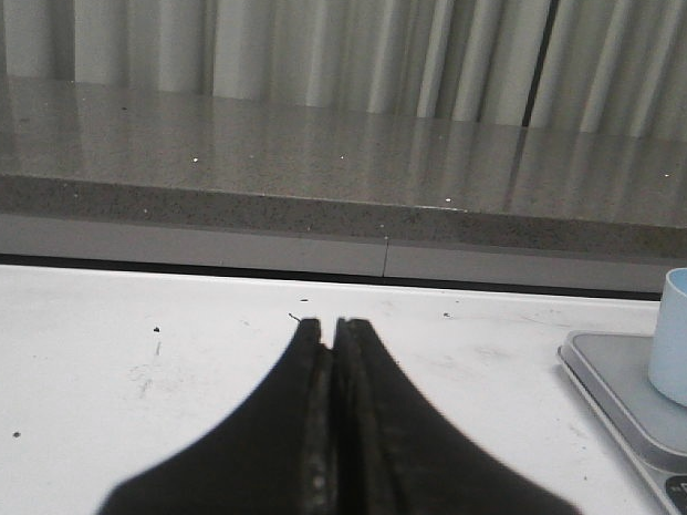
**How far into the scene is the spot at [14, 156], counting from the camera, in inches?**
22.9

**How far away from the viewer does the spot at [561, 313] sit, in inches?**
23.4

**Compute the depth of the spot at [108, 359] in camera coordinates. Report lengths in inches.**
17.2

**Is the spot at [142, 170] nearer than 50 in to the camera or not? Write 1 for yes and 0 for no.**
1

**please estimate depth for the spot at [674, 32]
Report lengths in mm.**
1132

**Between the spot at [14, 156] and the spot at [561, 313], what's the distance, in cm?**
61.2

